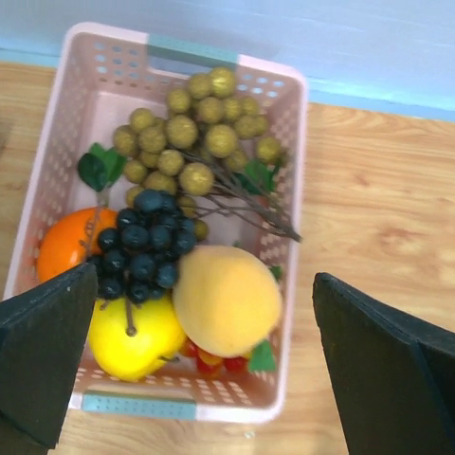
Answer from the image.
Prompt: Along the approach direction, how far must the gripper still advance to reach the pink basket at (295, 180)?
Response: 15.4 centimeters

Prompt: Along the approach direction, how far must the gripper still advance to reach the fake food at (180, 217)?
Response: 11.0 centimeters

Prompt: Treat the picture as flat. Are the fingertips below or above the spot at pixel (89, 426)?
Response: above

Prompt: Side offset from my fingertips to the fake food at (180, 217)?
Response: left: 2.1 centimeters

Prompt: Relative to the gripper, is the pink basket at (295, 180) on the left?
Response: no

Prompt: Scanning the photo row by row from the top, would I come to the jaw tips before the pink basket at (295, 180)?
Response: no

